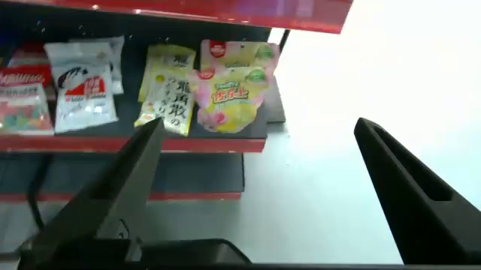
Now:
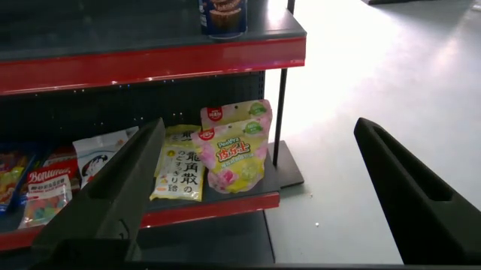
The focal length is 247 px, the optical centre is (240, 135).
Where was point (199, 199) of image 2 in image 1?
[185, 133]
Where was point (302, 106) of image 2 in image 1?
[302, 42]
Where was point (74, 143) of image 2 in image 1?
[47, 47]
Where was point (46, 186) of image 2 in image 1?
[15, 92]
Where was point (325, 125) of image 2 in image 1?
[320, 68]
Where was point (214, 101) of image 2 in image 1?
[214, 27]
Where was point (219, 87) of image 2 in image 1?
hidden
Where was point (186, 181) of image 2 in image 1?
[174, 113]
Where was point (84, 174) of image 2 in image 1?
[61, 86]
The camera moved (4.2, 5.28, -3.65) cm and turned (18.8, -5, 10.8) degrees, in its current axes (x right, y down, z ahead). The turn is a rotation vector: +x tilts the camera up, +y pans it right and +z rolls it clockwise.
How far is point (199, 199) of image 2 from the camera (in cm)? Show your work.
Same point in image 1: (185, 133)
Lens distortion: small
Without the rotation = (185, 133) rotated by (-18.8, 5, -10.8) degrees = (213, 225)
Parallax in y = 225 - 199 = 26 px
Pixels from centre = 225 - 135 = 90 px
Depth = (focal length * move down - pixels from centre * move ahead) / parallax = (247 * 5.28 - 90 * (-3.65)) / 26 = (1304.16 - (-328.5)) / 26 = 1632.66 / 26 = 62.8 cm
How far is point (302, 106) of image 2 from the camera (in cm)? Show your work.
Same point in image 1: (302, 42)
Lens distortion: small
Without the rotation = (302, 42) rotated by (-18.8, 5, -10.8) degrees = (310, 114)
Parallax in x = 310 - 302 = 8 px, too small to triangulate
Estimated depth ≈ 155.3 cm
